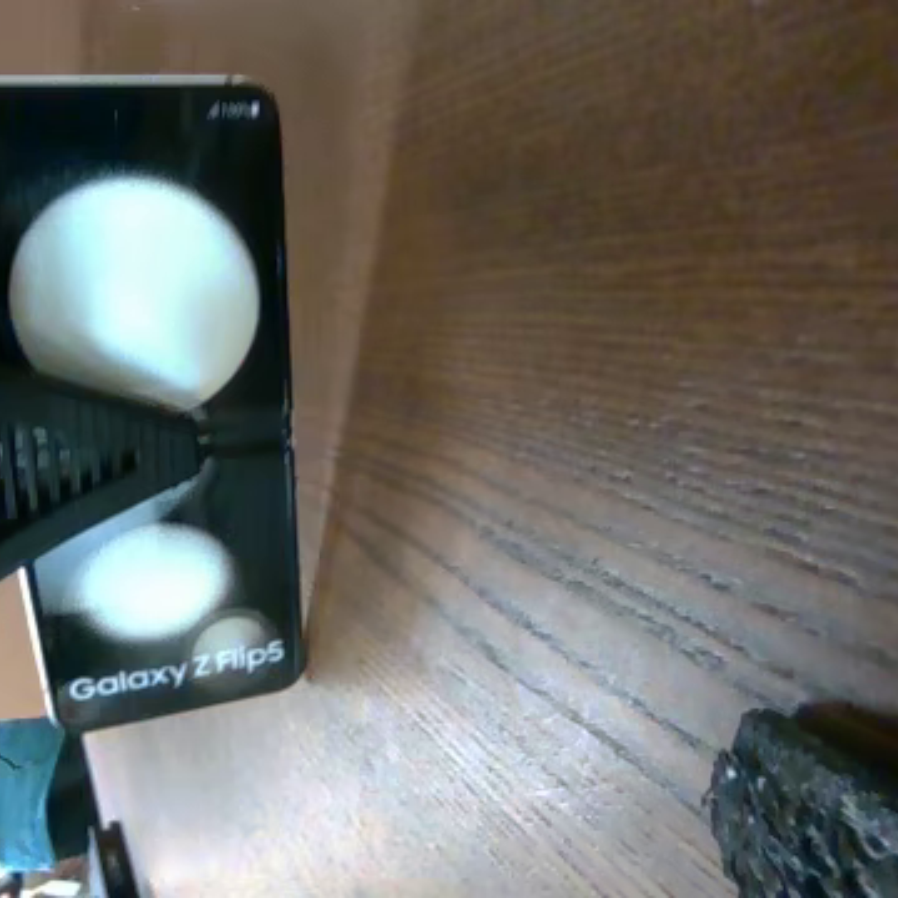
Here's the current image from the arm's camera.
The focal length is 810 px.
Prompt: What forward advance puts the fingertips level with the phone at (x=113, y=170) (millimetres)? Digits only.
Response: 93

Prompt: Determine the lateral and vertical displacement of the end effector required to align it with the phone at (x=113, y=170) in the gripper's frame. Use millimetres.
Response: 47 left and 55 up

